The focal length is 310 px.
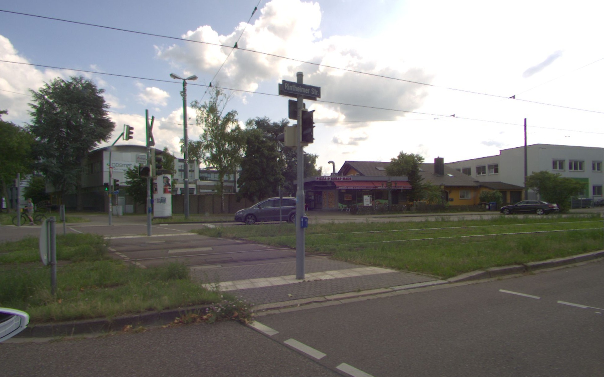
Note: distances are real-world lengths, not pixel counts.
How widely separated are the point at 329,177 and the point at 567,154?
132 ft

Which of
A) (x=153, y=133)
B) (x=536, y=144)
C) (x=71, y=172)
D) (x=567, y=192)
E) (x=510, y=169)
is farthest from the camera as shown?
(x=510, y=169)

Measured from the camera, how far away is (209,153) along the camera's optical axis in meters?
32.9

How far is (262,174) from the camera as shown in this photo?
1214 inches

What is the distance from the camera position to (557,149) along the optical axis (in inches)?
1861

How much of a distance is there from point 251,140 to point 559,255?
26.7 meters

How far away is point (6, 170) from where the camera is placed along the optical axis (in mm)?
34078

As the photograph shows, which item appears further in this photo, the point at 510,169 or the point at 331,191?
the point at 510,169

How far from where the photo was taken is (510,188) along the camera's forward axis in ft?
143

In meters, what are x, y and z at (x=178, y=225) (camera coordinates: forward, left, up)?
(19.88, 7.99, -1.91)

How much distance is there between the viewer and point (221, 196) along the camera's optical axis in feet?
112

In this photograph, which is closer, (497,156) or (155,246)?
(155,246)

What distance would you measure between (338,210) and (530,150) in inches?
1312

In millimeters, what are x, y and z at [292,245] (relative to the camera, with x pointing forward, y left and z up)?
(10096, 337, -1610)

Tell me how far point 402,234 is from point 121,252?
420 inches

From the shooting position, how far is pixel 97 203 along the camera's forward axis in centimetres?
4739

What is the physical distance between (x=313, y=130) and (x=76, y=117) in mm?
45743

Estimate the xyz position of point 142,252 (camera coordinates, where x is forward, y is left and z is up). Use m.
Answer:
(8.95, 4.63, -1.63)

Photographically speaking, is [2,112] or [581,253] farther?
[2,112]

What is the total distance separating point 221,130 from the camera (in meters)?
32.3

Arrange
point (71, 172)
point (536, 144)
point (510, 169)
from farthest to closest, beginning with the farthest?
1. point (510, 169)
2. point (536, 144)
3. point (71, 172)

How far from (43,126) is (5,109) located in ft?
15.5

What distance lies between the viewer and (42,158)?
40840 millimetres
